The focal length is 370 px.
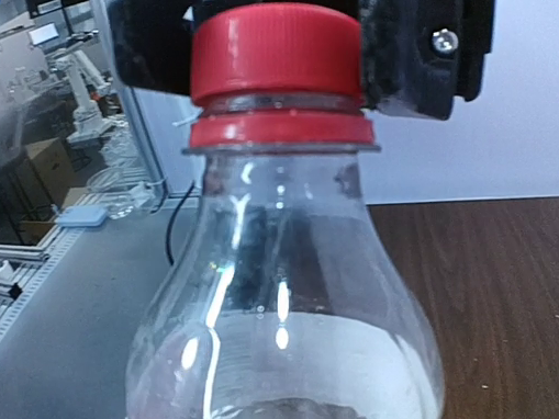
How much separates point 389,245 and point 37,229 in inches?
65.44

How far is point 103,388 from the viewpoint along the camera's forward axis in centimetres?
42.1

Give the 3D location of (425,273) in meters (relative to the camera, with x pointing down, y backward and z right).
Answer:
(0.092, -0.501, 0.209)

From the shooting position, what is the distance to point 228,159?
2.47 inches

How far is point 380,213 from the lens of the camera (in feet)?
2.092

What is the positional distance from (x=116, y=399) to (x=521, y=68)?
795mm

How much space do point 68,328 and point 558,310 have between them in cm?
73.1

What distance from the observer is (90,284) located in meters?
0.604

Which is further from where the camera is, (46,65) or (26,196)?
(46,65)

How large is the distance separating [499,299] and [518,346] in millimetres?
78

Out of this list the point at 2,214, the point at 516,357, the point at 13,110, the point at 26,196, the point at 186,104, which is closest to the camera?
the point at 516,357

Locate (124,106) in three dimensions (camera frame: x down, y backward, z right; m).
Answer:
(-0.204, -0.682, -0.310)

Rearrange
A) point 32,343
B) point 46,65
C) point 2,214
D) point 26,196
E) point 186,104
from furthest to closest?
point 46,65 → point 2,214 → point 26,196 → point 186,104 → point 32,343

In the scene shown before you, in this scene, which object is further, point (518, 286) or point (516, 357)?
point (518, 286)

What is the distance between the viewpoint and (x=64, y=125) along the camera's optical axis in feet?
10.992

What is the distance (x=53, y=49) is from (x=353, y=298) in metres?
4.270

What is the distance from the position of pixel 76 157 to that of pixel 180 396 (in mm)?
3347

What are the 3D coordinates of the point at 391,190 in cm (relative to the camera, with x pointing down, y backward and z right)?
(-3.6, -69.0, 21.4)

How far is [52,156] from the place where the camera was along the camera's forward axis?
2417mm

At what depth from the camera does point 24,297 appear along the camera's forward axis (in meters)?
0.598

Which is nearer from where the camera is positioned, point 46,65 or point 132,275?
point 132,275

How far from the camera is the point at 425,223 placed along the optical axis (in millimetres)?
591

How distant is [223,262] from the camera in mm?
64
